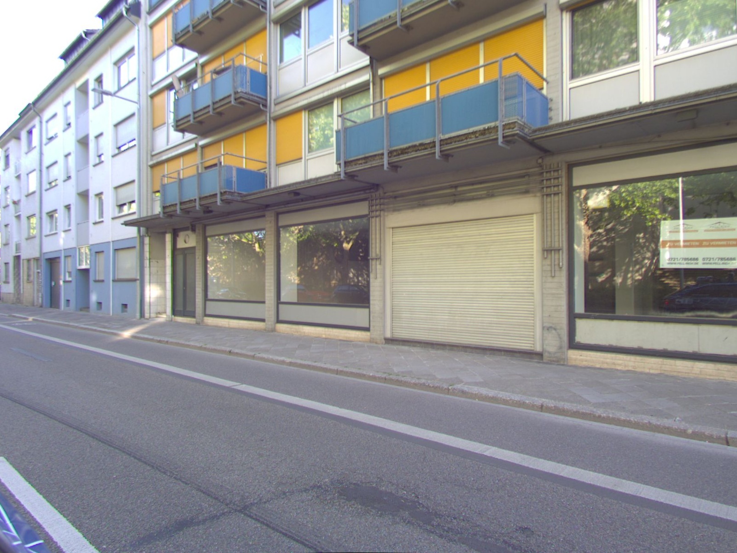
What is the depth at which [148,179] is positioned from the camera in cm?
1846

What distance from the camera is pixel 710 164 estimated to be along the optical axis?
6638 mm

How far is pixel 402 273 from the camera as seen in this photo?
10121mm

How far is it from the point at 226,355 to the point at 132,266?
11872 mm

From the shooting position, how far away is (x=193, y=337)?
12.8 m

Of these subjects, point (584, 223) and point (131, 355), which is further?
point (131, 355)

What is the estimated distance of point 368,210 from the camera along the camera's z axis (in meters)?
10.9

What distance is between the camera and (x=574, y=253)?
310 inches

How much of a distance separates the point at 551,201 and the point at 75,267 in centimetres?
2501

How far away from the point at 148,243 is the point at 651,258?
1782cm

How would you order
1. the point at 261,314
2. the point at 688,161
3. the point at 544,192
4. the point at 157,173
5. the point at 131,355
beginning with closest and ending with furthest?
the point at 688,161 → the point at 544,192 → the point at 131,355 → the point at 261,314 → the point at 157,173

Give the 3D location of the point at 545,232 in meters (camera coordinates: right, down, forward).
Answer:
(3.08, -0.74, 8.06)

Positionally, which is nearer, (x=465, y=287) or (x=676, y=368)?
(x=676, y=368)

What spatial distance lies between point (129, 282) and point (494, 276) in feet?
54.2

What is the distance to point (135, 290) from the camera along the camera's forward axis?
751 inches

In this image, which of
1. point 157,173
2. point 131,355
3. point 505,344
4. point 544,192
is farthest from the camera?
point 157,173

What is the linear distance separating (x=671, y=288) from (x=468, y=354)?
1331 centimetres

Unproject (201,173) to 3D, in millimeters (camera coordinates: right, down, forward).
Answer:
(-4764, -2842, 13042)

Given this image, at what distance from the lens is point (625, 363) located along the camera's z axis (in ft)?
23.9

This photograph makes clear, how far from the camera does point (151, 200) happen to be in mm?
18420

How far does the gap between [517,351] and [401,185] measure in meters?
4.16

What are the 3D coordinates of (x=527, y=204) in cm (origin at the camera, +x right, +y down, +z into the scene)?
(287, -126, 837)

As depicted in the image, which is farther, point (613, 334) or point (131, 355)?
point (131, 355)
